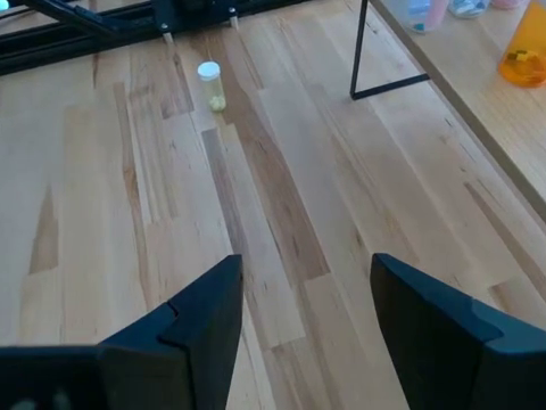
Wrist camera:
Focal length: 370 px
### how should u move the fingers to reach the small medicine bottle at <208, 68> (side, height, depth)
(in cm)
left by 9.6, then up by 5.6, then forward by 37.9

